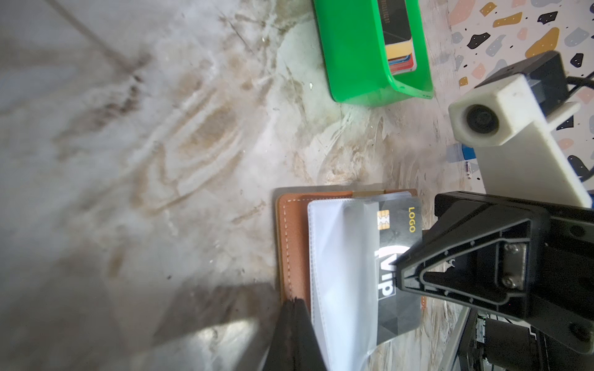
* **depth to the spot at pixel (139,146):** 7 centimeters.
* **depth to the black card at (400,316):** 14 centimeters.
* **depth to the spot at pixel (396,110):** 22 centimeters.
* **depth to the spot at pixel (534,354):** 29 centimeters.
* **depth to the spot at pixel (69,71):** 6 centimeters.
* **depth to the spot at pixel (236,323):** 8 centimeters.
